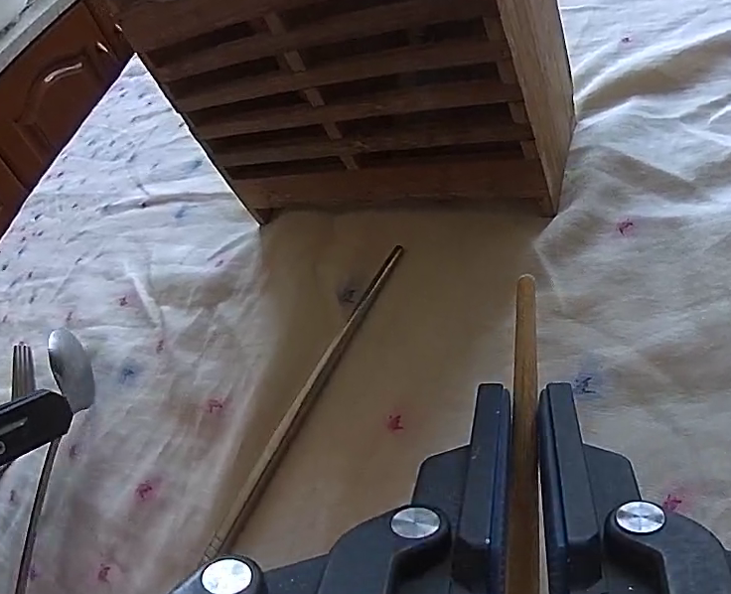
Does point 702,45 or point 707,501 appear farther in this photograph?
point 702,45

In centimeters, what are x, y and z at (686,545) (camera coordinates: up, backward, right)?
(-3.2, -6.3, 3.7)

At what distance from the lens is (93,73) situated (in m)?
1.113

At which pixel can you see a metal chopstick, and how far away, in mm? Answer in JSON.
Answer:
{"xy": [307, 395], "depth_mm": 203}

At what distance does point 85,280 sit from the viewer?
31.8 centimetres

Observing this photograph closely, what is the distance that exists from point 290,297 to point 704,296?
14.9 cm

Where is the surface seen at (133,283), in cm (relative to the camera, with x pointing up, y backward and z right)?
(0.5, -29.3, -11.8)

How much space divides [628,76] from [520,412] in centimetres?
18.3

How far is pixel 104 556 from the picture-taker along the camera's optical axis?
201 mm

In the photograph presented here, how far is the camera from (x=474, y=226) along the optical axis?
21.9cm

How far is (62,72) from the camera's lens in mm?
1044

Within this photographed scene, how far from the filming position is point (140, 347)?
261 mm

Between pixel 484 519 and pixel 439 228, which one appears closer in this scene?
pixel 484 519

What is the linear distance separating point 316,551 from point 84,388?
5.45 inches

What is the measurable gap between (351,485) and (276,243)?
0.119 m

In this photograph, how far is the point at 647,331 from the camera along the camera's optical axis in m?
0.164

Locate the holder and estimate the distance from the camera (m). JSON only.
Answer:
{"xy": [356, 40], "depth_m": 0.179}

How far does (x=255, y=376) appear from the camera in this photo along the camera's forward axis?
0.220 metres

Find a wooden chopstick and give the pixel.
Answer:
[524, 348]

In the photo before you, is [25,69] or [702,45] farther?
[25,69]
